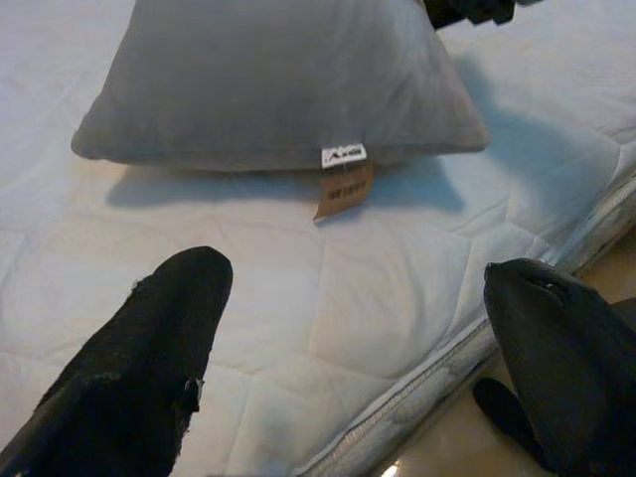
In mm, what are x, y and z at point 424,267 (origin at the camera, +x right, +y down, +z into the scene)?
(78, 21, 304)

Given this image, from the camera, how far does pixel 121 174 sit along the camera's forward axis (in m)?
0.341

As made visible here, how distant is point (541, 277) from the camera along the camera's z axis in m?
0.085

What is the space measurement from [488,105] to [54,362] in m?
0.389

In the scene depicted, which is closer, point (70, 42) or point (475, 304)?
point (475, 304)

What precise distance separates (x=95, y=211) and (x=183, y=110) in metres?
0.129

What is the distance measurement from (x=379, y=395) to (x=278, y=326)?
0.092 metres

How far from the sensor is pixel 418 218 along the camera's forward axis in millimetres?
313

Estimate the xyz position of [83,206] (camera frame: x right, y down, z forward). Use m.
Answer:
(-0.190, -0.026, 0.329)

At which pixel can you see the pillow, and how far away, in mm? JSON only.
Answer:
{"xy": [279, 80], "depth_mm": 243}

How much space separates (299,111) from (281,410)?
0.617 ft

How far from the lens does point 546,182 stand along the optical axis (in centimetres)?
34.0

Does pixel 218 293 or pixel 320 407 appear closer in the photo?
pixel 218 293

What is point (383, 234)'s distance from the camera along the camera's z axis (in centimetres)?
30.5

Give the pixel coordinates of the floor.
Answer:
(497, 448)

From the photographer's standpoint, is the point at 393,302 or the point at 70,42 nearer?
the point at 393,302

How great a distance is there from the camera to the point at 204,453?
0.804 feet

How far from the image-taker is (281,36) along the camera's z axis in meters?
0.236

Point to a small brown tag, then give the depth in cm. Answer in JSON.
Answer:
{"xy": [343, 183], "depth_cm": 28.5}

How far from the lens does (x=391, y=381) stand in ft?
0.974
